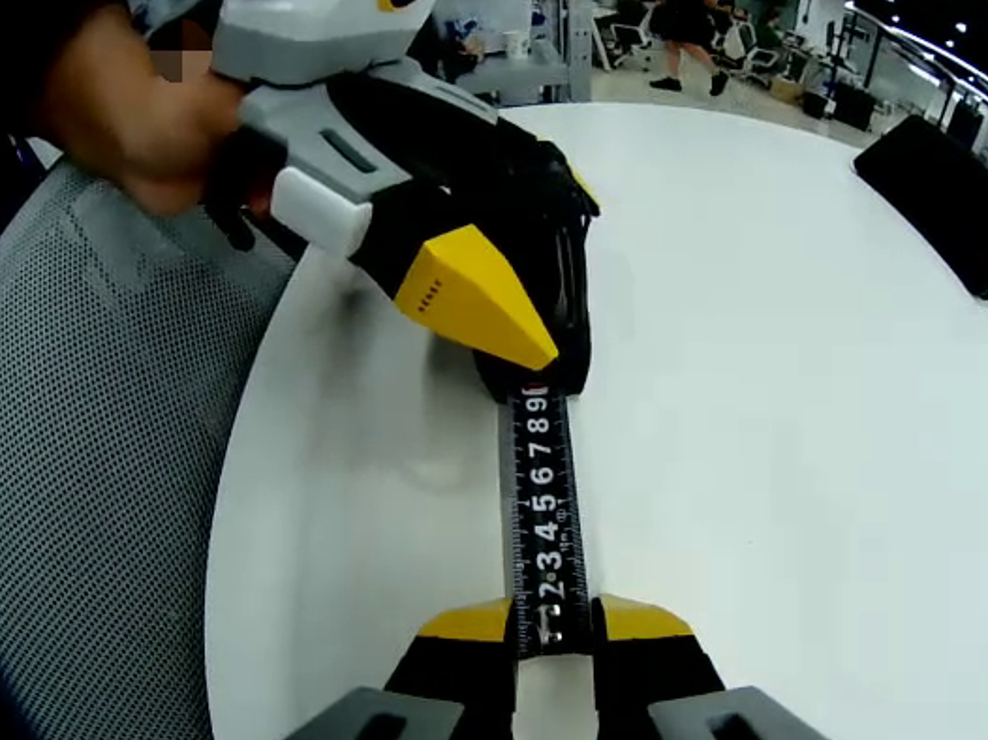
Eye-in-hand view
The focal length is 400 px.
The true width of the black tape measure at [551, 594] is 2.4 centimeters.
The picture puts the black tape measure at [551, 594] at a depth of 11.3 centimeters.
